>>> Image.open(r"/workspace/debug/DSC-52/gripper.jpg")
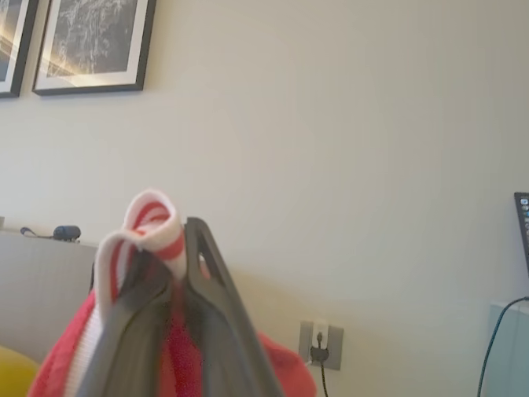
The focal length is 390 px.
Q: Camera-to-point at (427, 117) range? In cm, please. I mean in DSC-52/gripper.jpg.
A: 93.4 cm
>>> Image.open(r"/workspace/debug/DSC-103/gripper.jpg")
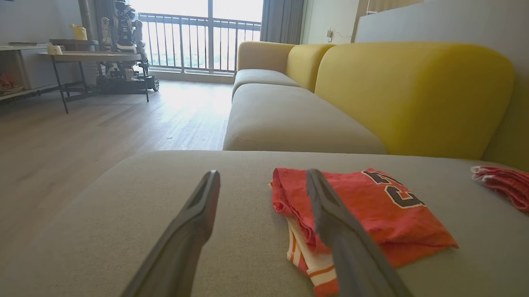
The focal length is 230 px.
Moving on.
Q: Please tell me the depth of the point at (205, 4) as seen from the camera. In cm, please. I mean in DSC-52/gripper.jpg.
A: 107.3 cm
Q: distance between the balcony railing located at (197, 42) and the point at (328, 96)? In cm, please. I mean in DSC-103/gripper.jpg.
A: 312.4 cm
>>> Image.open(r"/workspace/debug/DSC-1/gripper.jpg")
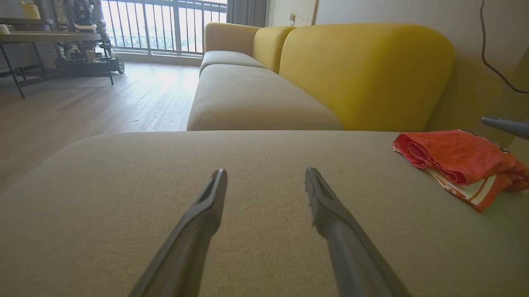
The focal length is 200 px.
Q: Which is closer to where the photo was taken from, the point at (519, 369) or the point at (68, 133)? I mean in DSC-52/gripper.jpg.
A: the point at (519, 369)
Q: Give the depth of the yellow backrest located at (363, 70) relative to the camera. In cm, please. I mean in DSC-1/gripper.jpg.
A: 71.7 cm
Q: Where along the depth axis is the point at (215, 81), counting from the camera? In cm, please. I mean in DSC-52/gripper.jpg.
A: 103.1 cm
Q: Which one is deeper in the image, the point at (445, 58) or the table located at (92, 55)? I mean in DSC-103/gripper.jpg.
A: the table located at (92, 55)
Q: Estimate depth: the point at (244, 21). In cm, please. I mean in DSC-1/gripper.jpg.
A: 333.3 cm
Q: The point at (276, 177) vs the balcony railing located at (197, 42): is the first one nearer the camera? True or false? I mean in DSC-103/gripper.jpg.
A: true
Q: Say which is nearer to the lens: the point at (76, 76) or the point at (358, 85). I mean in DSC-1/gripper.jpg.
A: the point at (358, 85)
